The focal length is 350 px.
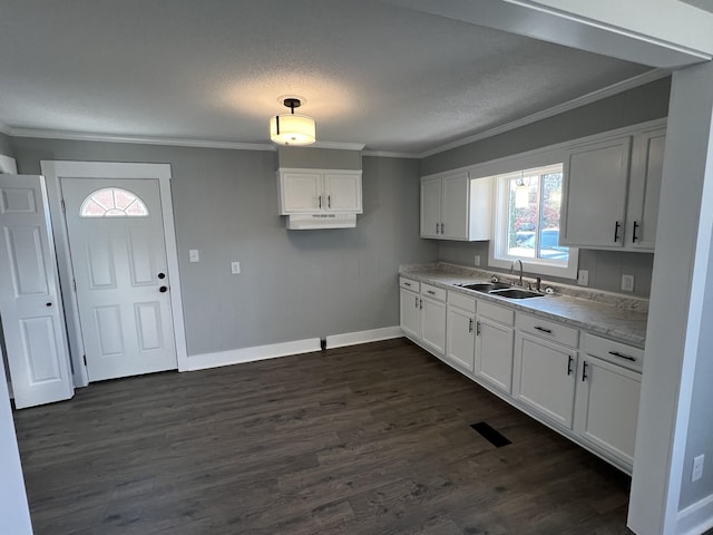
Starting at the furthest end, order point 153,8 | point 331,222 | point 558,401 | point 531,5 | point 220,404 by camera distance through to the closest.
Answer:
point 331,222, point 220,404, point 558,401, point 153,8, point 531,5

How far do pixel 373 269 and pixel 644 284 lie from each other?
2.72 metres

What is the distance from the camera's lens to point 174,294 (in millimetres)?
3686

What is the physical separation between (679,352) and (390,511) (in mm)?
1606

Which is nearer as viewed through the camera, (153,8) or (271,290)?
(153,8)

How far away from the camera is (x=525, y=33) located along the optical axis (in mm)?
1147

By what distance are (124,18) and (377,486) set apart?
2686 mm

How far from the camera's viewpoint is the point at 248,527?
183cm

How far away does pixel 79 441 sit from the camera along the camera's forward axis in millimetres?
2594

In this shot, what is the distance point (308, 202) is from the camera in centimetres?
376

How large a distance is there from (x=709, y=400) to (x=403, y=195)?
3.42 meters

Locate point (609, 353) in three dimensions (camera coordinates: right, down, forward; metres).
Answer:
(1.52, 0.52, 2.08)

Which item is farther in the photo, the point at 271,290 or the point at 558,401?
the point at 271,290

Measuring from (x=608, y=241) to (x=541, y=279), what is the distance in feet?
2.80

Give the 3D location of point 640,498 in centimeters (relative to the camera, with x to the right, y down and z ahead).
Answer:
(139, 113, 170)

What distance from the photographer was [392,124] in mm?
3104

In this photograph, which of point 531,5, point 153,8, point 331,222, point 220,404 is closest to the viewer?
point 531,5

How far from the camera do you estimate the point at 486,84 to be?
2232 mm

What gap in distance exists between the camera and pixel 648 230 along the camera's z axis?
7.09 ft

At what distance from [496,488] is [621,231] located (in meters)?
1.83

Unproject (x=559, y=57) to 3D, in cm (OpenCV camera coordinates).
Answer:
(110, -114, 187)

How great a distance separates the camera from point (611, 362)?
2.08 metres

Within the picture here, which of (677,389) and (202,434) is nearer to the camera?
(677,389)
